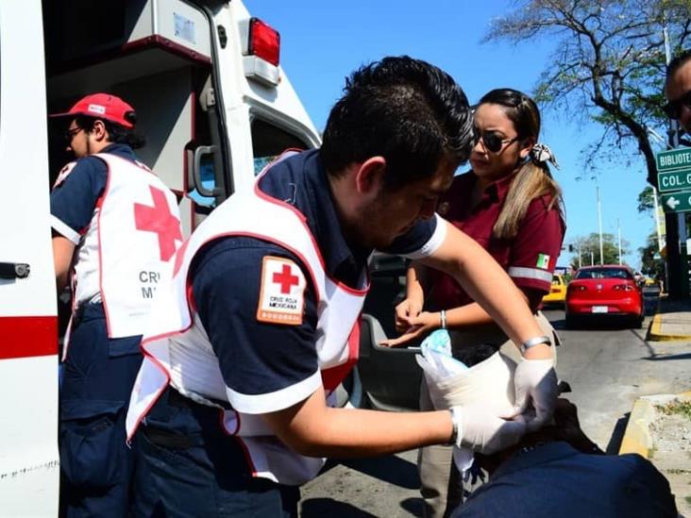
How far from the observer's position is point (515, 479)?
4.14 ft

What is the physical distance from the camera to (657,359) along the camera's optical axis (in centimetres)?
955

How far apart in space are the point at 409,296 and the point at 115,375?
3.45ft

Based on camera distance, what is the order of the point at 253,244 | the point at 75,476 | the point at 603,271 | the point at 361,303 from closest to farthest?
the point at 253,244 < the point at 361,303 < the point at 75,476 < the point at 603,271

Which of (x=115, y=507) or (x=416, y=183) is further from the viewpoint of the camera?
(x=115, y=507)

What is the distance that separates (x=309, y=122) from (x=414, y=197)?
233 cm

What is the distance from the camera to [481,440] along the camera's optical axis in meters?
1.46

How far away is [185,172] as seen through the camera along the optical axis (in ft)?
10.7

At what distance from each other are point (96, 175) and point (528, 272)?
1.50m

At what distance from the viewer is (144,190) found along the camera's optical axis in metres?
2.38

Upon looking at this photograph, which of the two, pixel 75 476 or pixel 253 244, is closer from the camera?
pixel 253 244

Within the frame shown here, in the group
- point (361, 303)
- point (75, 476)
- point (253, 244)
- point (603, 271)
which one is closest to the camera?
point (253, 244)

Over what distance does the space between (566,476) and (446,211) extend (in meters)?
1.45

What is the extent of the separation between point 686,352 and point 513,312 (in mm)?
9400

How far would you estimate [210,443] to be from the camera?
146cm

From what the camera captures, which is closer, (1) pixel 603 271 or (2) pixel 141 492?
(2) pixel 141 492

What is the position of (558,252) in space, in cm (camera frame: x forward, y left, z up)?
(231, -74, 2)

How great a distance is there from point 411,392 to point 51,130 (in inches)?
83.5

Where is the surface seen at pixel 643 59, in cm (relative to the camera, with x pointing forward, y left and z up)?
(1806, -810, 542)

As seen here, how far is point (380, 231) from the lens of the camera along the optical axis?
1423mm

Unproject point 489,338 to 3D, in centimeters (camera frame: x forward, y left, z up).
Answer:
(230, -50, -28)

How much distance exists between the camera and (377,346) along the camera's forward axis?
119 inches

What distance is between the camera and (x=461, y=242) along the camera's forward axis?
1.88 m
